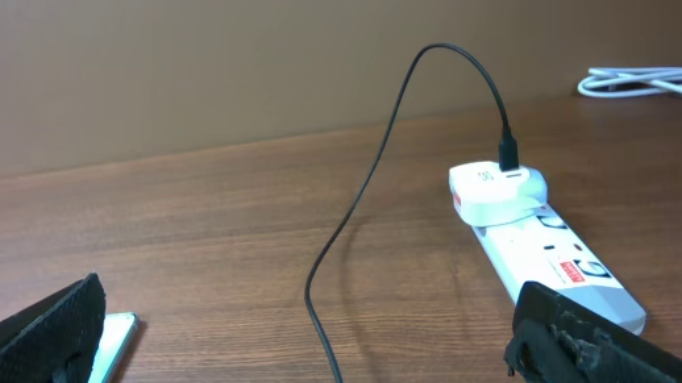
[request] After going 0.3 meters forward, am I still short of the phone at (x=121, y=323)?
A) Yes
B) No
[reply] B) No
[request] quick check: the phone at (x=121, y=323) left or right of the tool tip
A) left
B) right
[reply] A) left
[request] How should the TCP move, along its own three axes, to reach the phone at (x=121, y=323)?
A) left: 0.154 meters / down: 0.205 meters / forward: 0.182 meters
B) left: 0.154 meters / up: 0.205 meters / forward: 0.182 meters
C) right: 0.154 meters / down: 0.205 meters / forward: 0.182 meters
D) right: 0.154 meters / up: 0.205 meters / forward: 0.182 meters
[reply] A) left: 0.154 meters / down: 0.205 meters / forward: 0.182 meters
